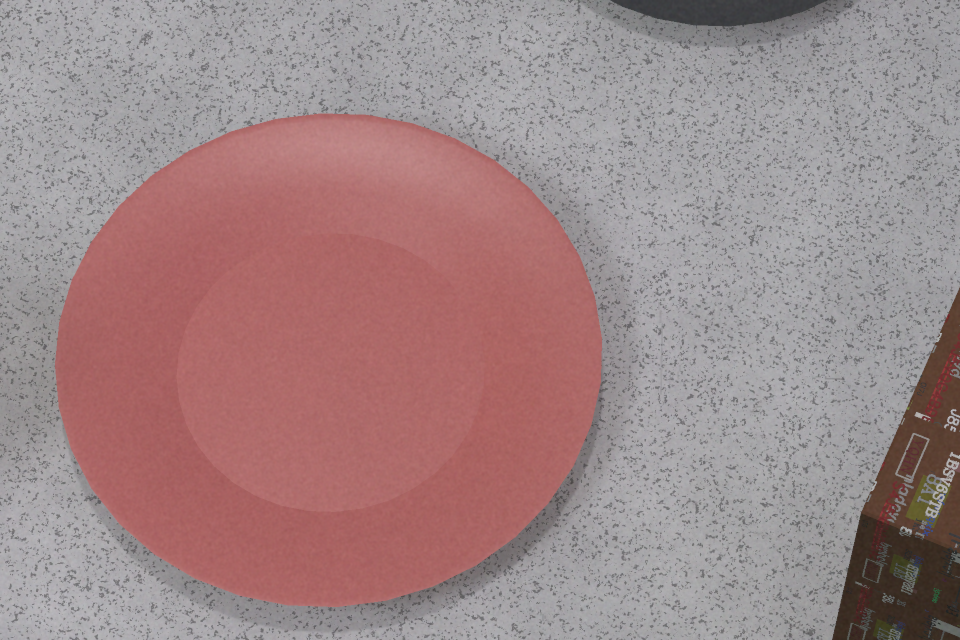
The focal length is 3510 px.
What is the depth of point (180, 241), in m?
1.279
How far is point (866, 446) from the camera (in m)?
1.254
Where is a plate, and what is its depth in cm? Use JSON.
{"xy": [328, 360], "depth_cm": 126.6}
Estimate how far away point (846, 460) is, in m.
1.251
